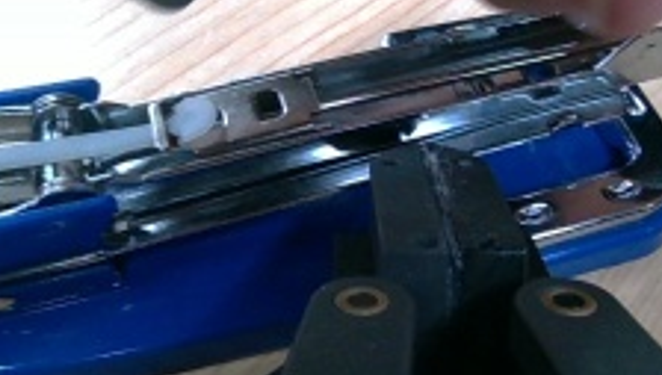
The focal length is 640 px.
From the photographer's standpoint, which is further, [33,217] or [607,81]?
[607,81]

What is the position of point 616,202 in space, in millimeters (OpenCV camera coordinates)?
(51, 3, 112)

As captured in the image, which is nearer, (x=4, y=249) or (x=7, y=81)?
(x=4, y=249)

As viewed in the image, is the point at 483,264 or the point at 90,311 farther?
the point at 90,311

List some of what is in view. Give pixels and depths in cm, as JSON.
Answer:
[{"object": "blue stapler", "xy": [223, 267], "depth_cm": 10.8}]

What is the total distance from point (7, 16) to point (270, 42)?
63 millimetres

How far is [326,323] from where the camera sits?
6.4 cm

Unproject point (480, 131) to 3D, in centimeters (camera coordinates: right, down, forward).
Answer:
(2.5, -0.9, 10.7)

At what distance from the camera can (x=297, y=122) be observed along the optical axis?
0.101 meters

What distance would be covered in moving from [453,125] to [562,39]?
2.7cm

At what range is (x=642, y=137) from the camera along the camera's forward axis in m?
0.119

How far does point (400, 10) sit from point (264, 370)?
0.098 m

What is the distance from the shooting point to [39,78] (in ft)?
0.481

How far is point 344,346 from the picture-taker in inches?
2.39

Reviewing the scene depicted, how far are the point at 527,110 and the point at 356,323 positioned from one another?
6.4 cm

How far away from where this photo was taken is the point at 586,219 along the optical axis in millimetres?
110

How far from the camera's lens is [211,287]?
106mm

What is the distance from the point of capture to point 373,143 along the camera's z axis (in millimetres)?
105
